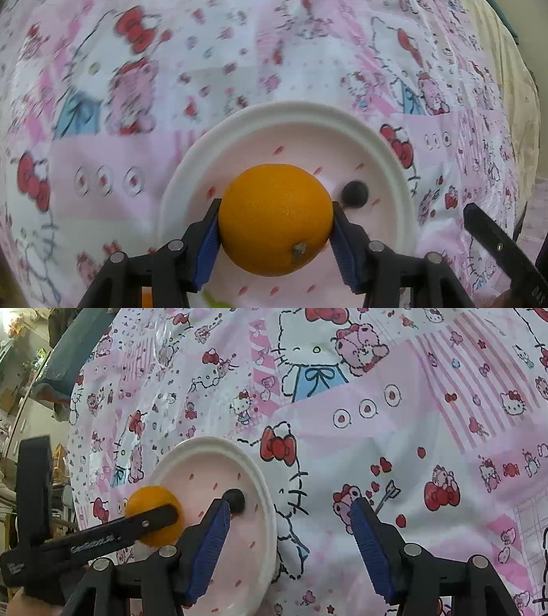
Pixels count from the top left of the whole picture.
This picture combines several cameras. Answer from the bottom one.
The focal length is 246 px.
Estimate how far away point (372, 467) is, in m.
0.171
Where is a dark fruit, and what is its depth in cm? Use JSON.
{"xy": [236, 498], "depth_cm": 21.3}
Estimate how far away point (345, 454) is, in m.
0.179
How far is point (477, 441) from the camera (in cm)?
13.6
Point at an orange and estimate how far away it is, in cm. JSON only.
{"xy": [151, 498], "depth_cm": 19.8}
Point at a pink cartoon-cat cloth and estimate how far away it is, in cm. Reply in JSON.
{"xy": [379, 375], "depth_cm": 18.6}
